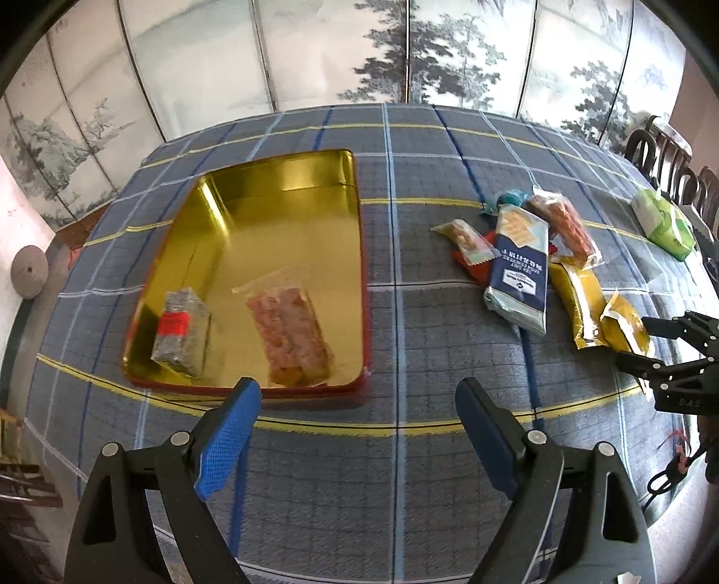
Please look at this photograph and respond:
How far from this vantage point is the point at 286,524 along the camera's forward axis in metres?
0.130

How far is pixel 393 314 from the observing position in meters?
0.205

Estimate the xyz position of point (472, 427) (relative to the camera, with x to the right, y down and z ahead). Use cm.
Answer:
(4.0, 4.3, 8.5)

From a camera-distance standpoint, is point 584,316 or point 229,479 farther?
point 584,316

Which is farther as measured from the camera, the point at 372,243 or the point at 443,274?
the point at 372,243

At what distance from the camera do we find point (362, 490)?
0.469ft

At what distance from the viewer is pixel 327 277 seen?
0.225 m

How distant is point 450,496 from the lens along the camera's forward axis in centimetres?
13.4

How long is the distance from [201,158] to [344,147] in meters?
0.260

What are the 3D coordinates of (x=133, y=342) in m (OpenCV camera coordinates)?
(-0.166, 0.027, 0.153)

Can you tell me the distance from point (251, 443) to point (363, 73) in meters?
1.031

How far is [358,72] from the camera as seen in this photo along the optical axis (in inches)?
27.22

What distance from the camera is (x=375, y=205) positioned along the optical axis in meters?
0.271

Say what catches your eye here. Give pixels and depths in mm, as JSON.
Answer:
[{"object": "red label", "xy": [179, 333], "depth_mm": 165}]

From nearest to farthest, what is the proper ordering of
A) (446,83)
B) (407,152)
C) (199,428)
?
(199,428) < (407,152) < (446,83)

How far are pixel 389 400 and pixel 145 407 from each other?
20.1 centimetres

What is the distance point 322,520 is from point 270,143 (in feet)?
1.558

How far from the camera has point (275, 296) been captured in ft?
0.630
